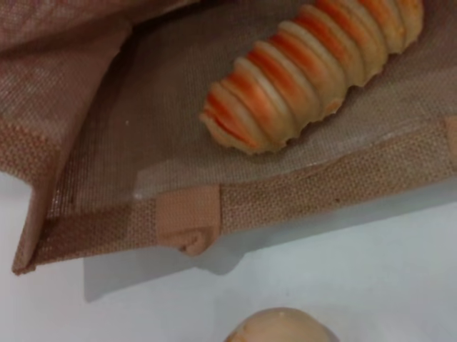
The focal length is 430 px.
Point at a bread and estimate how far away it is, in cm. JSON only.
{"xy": [294, 80], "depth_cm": 23.9}
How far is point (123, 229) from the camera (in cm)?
24.7
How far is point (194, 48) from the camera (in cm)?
32.3
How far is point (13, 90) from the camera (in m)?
0.213
